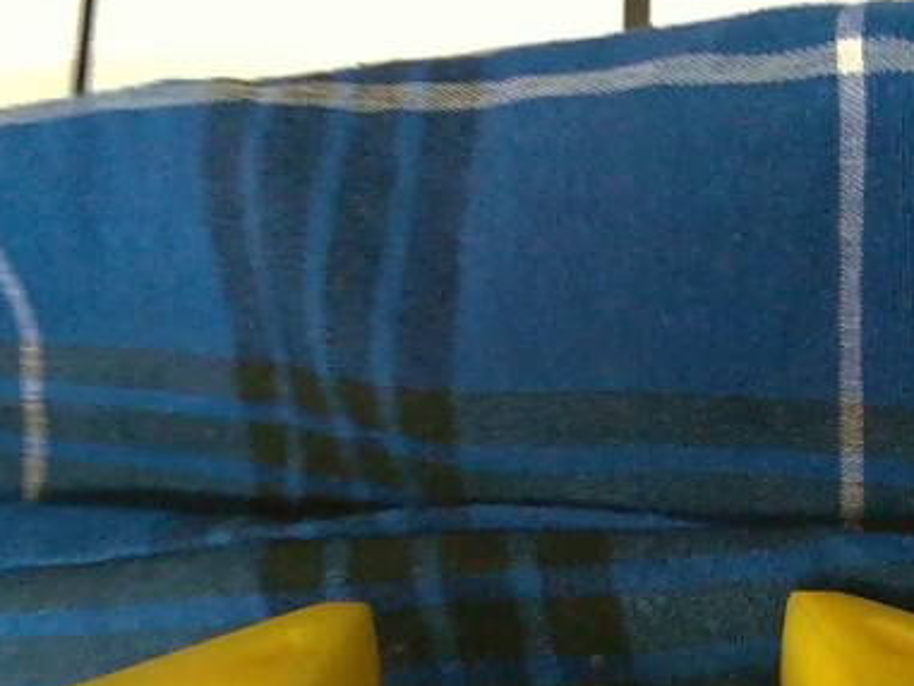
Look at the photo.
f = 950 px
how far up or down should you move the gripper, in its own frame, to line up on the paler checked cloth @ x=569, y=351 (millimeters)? 21 millimeters up
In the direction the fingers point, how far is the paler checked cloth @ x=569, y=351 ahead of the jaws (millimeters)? 22 millimeters
